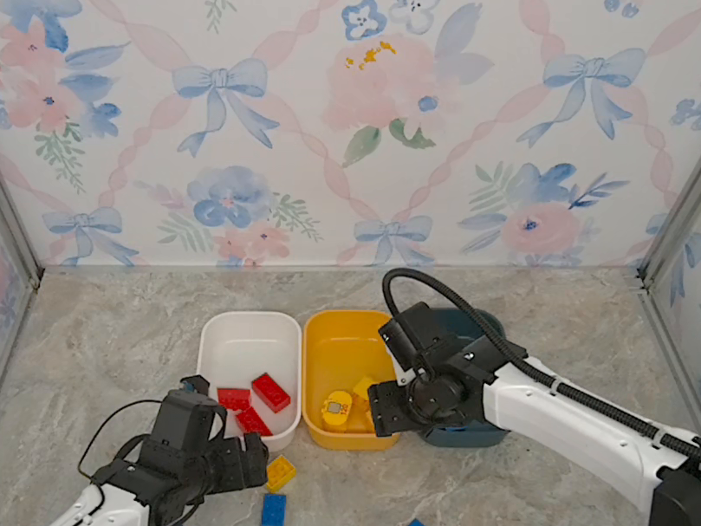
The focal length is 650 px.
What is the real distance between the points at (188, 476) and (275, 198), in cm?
60.0
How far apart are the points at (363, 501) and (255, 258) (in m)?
0.531
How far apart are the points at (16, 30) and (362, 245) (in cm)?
65.9
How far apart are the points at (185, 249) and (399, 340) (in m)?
0.633
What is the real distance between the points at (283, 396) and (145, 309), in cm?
32.8
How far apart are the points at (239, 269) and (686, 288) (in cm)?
83.2
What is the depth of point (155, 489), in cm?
62.4
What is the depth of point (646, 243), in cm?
123.1
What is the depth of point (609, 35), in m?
0.927
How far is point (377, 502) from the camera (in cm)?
94.1
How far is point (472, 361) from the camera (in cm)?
63.9
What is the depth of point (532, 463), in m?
0.985
